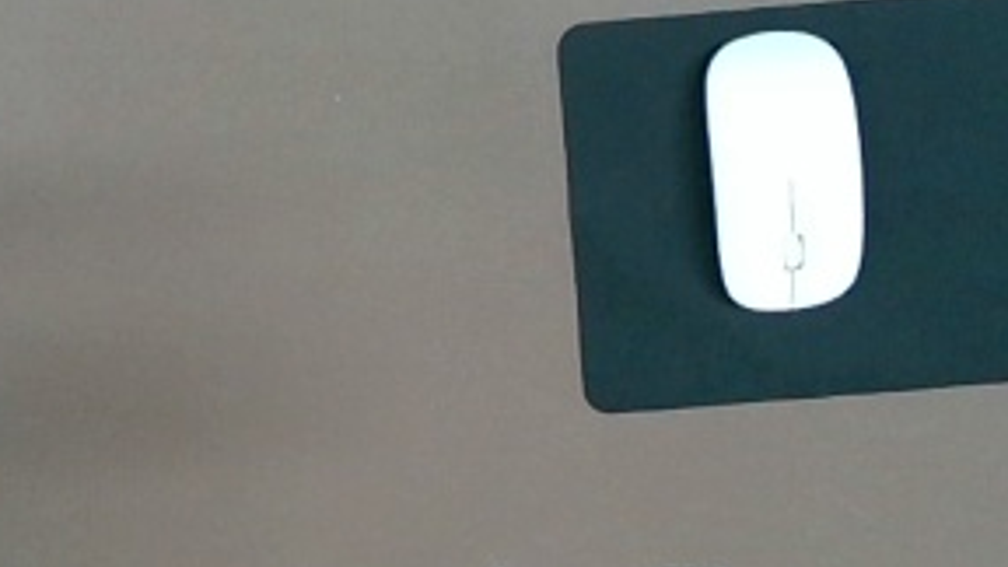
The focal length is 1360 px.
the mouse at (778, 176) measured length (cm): 11
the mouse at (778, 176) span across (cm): 6
